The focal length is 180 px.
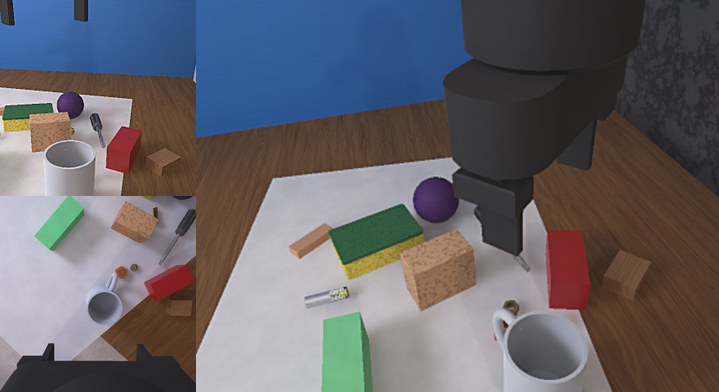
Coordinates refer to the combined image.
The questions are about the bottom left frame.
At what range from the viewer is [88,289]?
0.41 metres

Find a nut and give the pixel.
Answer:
[125, 270]

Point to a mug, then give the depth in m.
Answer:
[104, 303], 0.417 m

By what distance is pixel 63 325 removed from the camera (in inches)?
16.59

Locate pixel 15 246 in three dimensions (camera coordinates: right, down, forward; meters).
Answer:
(-0.182, -0.104, 0.386)

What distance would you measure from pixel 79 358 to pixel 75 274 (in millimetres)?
865

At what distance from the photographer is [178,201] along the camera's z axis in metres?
0.40

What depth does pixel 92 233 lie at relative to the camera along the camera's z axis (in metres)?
0.40

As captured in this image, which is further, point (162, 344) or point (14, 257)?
point (162, 344)

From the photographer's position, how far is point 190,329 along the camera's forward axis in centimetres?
44.8

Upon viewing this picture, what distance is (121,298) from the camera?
1.387 ft

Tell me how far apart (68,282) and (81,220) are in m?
0.14

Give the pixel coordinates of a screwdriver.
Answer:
[181, 229]

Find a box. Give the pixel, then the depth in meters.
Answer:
[134,223], 0.339 meters

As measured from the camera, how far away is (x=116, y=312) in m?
0.36

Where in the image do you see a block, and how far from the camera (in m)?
[60,223], 0.341 m

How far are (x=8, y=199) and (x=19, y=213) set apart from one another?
1.38 inches

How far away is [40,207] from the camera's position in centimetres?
37.8

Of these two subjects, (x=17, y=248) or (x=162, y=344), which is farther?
(x=162, y=344)

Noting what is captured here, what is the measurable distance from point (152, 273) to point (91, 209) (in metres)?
0.20

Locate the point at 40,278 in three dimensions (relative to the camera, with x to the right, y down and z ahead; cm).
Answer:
(-13.2, -3.5, 40.1)
